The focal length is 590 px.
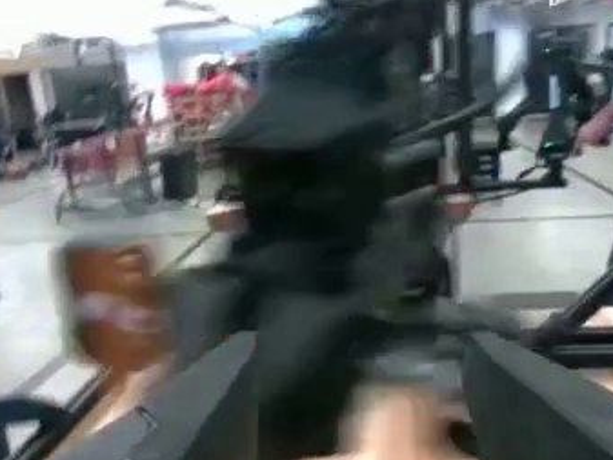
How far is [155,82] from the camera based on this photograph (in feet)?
16.087

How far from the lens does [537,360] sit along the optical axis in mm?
89

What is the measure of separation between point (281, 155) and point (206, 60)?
16.208 feet

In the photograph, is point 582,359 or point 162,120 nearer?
point 582,359

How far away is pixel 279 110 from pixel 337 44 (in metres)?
0.051

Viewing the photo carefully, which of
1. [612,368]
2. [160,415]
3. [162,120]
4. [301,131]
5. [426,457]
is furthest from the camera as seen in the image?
[162,120]

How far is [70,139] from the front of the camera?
499.5cm

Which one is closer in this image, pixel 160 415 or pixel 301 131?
pixel 160 415

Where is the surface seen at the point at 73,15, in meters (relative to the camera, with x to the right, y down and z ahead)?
(-1.845, -1.697, 4.780)

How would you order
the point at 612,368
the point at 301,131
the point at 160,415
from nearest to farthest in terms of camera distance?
the point at 160,415
the point at 301,131
the point at 612,368

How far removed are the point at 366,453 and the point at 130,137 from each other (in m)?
4.823

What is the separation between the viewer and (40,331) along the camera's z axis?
316.6 cm

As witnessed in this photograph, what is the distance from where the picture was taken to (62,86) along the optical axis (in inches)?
193.62

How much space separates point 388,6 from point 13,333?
3.383 m

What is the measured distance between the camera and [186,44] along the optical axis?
15.886 feet

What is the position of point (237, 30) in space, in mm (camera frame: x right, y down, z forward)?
(-552, -1598, 4816)

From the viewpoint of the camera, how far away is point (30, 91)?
16.194 ft

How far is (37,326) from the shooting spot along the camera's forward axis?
326.0 cm

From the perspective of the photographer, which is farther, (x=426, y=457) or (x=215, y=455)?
(x=426, y=457)

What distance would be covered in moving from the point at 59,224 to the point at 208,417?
513.9cm

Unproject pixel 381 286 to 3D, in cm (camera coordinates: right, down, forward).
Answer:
(2.6, 2.0, 20.5)

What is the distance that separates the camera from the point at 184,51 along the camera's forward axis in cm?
485.5

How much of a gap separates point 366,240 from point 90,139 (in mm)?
5174
